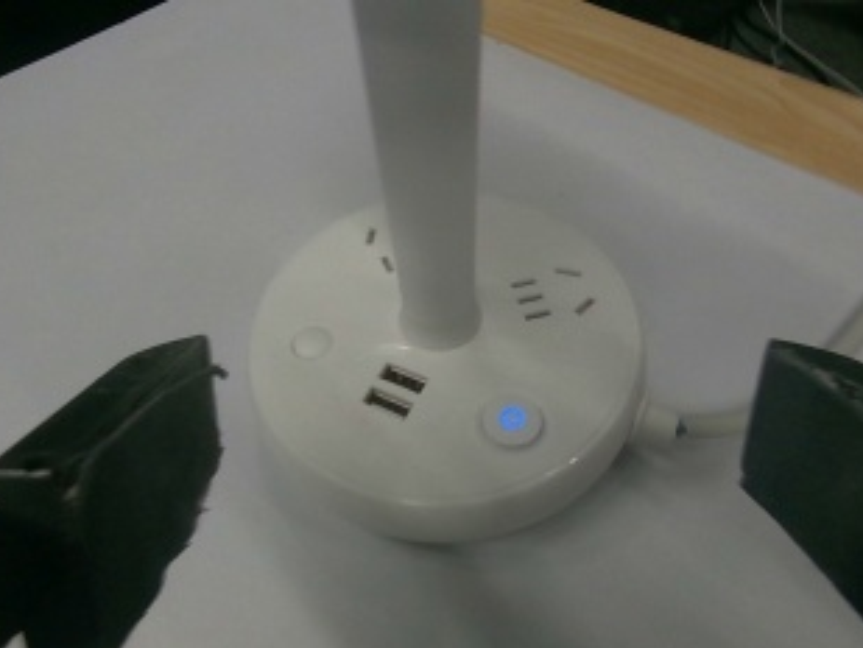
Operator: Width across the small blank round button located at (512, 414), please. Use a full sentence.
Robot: The physical width of the small blank round button located at (512, 414) comes out to 1.6 cm.
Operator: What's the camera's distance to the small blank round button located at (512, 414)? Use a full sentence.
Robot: The camera sees the small blank round button located at (512, 414) at a depth of 15.6 cm.
